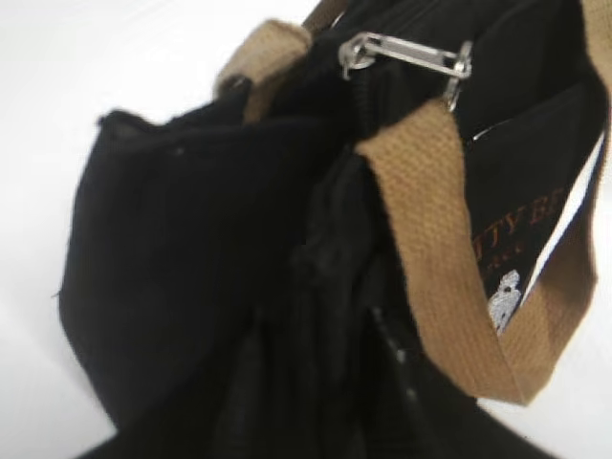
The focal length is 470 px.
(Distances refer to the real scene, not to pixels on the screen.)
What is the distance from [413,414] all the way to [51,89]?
0.304 metres

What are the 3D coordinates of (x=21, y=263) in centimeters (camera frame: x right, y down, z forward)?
(-13.9, 2.3, 22.9)

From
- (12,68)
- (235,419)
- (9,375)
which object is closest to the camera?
(235,419)

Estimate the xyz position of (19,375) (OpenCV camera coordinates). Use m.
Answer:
(-0.122, 0.067, 0.200)

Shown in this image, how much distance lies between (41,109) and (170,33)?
0.336 feet

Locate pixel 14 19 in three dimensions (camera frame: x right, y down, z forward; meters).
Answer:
(-0.205, -0.137, 0.329)

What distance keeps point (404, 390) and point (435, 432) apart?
0.041 ft

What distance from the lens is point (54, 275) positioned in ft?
0.742

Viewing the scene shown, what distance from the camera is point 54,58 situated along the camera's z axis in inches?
12.21

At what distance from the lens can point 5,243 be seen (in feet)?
0.766

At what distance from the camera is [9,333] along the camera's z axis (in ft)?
0.687

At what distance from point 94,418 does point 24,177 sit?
0.138 m

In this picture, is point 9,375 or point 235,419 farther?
point 9,375

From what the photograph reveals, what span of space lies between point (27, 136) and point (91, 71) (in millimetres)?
63

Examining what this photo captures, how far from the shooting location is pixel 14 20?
32.9cm

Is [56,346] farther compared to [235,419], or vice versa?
[56,346]

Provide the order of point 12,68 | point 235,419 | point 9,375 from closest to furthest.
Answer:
point 235,419
point 9,375
point 12,68

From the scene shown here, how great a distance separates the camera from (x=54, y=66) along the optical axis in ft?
1.006

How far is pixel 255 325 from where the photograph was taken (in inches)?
3.99

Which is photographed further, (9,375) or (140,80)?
(140,80)

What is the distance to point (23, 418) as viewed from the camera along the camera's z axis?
0.628ft

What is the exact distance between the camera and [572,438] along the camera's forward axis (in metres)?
0.199

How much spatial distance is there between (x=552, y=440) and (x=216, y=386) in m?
0.179
